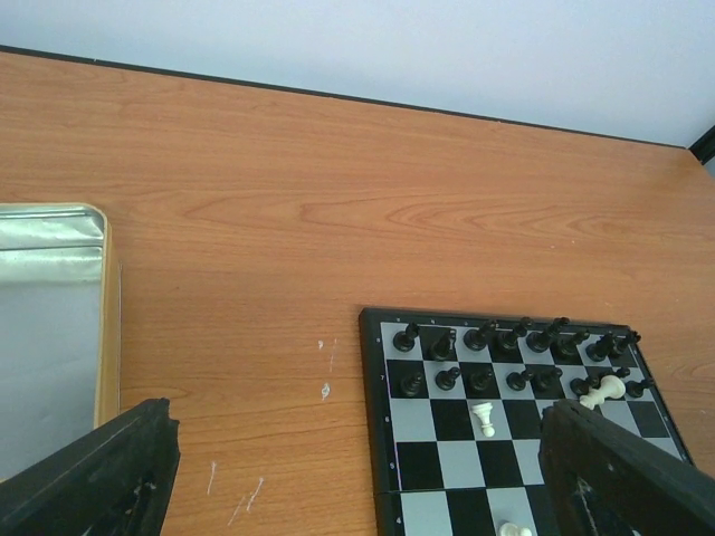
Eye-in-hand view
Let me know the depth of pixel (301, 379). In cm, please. It's roughly 33.6 cm from the lens.
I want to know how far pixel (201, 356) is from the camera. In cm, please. I'd estimate 32.6 cm.
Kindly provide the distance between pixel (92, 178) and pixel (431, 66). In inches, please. Roughly 17.1 in.
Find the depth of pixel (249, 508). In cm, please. Estimated at 27.7 cm.
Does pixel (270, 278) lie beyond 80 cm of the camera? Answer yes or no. no
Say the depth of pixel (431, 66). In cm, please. Approximately 58.3 cm.
